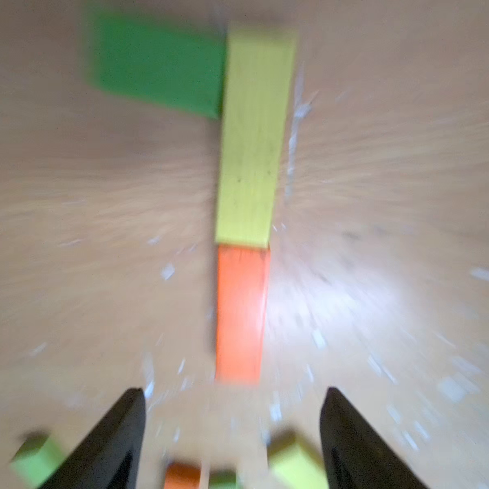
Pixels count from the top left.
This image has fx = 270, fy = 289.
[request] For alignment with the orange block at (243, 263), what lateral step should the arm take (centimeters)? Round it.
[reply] right: 1 cm
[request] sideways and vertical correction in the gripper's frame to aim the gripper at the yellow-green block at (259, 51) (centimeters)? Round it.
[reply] right: 2 cm / up: 11 cm
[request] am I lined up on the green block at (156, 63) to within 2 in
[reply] no
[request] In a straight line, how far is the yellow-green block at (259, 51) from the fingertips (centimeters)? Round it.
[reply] approximately 14 cm
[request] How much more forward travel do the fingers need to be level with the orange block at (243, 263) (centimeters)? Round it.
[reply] approximately 8 cm
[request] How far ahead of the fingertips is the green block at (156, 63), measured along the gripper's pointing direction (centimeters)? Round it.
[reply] approximately 9 cm
